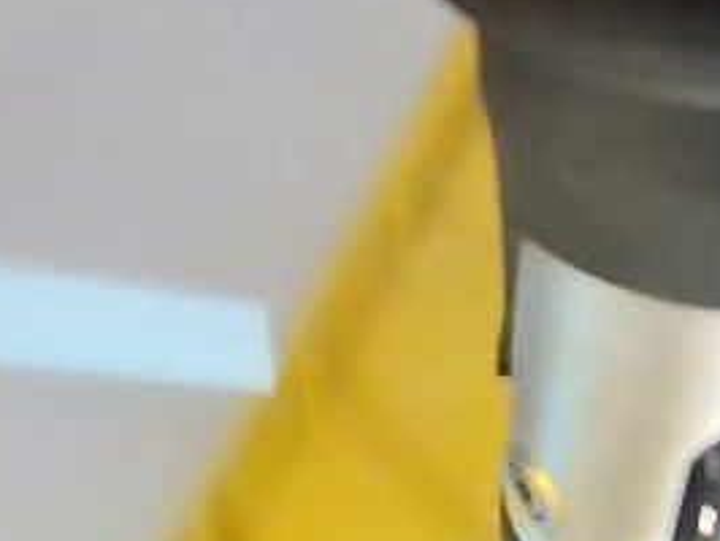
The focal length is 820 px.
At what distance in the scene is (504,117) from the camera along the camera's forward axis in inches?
5.15

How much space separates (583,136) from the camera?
118 millimetres

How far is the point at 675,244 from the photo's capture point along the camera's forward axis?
0.574 ft

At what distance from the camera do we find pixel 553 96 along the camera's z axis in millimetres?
112

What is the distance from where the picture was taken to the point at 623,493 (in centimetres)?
23.6

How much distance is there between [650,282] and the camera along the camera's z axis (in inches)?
7.28

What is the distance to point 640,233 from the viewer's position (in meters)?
0.18
